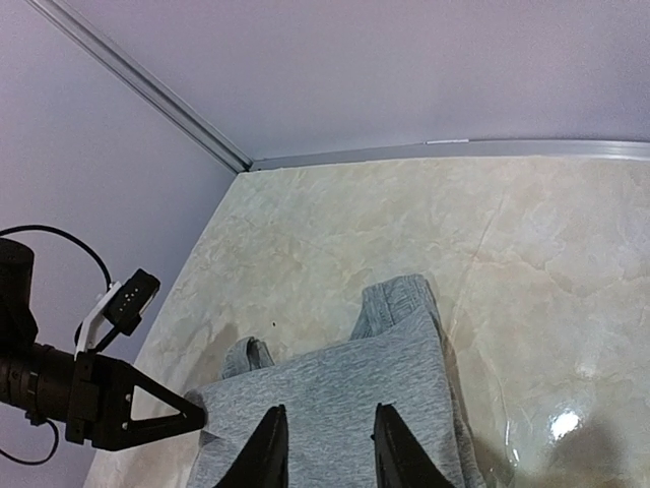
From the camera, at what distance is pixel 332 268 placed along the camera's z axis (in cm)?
29.6

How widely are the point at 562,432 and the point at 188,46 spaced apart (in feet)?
1.57

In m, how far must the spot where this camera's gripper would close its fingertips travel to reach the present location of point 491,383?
0.12

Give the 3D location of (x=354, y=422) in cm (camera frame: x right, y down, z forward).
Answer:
(1.6, 10.3, 18.0)

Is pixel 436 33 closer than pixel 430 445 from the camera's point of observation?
No

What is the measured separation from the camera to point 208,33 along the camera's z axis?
30.6cm

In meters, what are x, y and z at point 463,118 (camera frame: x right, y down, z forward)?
(0.116, -0.105, 0.266)

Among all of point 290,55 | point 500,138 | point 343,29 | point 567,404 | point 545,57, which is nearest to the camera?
point 567,404

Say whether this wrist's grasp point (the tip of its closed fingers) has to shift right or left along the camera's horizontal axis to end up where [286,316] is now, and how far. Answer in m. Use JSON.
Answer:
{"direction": "left", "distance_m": 0.036}

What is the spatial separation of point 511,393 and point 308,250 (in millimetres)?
222

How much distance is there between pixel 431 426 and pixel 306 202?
0.27m

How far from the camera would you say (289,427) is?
7.97 inches

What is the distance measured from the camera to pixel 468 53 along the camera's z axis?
0.21m

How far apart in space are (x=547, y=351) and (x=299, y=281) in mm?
216

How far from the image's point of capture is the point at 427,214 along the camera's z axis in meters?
0.26

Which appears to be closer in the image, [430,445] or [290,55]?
[430,445]

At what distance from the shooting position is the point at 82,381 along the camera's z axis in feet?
0.60

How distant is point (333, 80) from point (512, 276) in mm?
232

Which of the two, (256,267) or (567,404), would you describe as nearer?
(567,404)

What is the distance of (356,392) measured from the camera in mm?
186

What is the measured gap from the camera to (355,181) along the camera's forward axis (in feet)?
1.11

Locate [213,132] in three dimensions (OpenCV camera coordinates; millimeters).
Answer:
(-186, -181, 530)

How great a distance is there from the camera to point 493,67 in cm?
20.5

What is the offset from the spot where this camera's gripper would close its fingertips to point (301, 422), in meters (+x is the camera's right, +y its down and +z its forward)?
(-0.017, 0.061, 0.106)

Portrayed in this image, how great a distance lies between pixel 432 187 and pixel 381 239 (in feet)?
0.20

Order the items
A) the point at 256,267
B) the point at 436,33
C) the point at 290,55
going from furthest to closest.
the point at 256,267, the point at 290,55, the point at 436,33

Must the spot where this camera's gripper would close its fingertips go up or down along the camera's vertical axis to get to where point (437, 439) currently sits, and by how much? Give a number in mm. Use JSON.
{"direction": "down", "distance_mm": 45}
